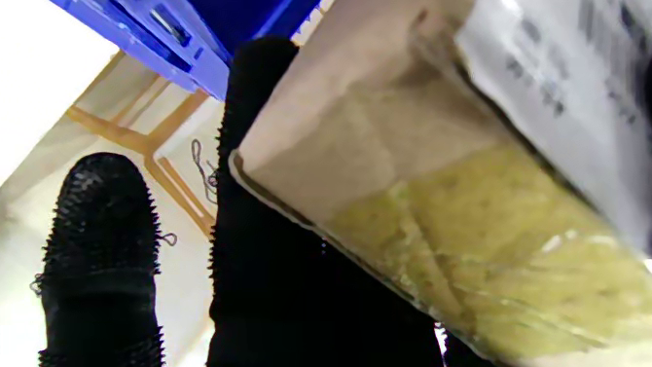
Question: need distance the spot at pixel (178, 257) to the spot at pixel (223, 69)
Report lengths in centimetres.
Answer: 44.0 cm

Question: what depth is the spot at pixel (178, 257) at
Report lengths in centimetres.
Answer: 63.9 cm

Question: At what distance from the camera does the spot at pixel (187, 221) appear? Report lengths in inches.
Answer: 25.8 in

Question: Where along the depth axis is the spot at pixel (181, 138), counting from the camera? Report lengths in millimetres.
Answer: 691 mm

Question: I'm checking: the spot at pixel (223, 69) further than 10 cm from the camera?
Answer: yes

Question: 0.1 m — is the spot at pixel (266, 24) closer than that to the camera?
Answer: no

